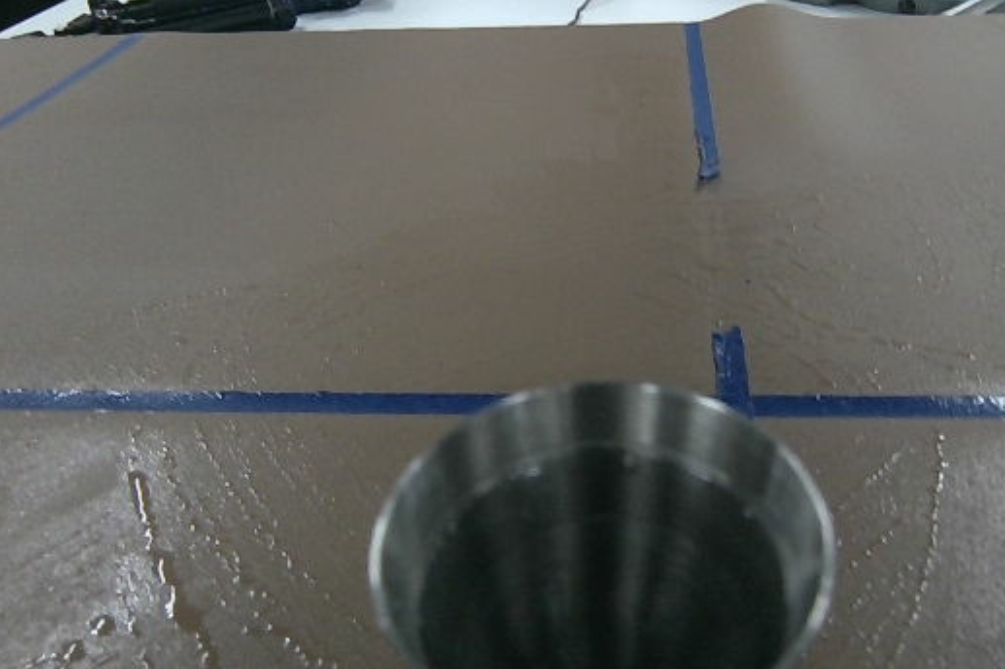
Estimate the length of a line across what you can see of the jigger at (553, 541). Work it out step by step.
True span ≈ 4.9 cm
Edge pixels: (372, 541), (832, 541)
Span in pixels = 832 − 372 = 460 px
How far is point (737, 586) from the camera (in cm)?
10.9
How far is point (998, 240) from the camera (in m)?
0.362
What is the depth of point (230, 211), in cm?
41.6
